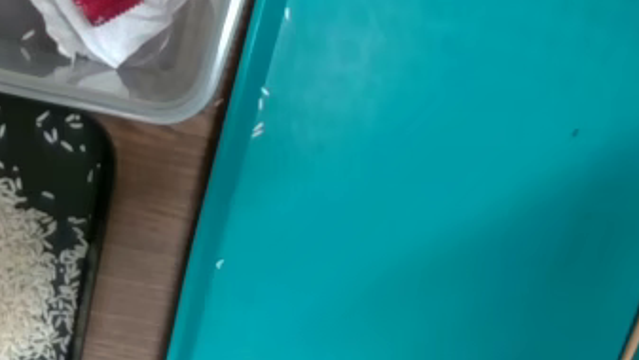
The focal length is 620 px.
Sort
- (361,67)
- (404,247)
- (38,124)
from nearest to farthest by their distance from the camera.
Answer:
1. (38,124)
2. (361,67)
3. (404,247)

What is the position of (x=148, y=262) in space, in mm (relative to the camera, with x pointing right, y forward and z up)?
(-93, 326, -45)

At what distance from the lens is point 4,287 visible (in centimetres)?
30.6

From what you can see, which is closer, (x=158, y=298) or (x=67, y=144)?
(x=67, y=144)

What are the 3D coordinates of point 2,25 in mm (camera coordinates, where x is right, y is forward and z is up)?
(-148, 278, 72)

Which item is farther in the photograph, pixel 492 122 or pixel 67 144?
pixel 492 122

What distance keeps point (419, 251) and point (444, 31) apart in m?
0.122

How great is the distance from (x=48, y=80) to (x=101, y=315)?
0.500 feet

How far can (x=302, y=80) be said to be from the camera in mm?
322

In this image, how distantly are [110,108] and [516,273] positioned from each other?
10.32 inches

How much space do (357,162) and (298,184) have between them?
3.4cm

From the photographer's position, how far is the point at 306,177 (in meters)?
0.334

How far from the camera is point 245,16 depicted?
308 mm

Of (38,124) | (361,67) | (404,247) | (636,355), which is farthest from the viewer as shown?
(636,355)

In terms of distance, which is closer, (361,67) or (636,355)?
(361,67)

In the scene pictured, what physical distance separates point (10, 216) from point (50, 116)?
2.19 inches

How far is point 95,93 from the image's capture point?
0.732ft

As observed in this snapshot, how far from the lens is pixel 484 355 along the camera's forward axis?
1.255 ft

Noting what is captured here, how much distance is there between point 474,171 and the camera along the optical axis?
1.163ft

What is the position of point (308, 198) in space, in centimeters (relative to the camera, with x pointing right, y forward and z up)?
(-0.7, 33.6, -1.0)

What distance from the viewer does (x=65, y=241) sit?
0.309 metres

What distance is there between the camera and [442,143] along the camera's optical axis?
1.137 ft

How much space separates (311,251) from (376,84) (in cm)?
9.7
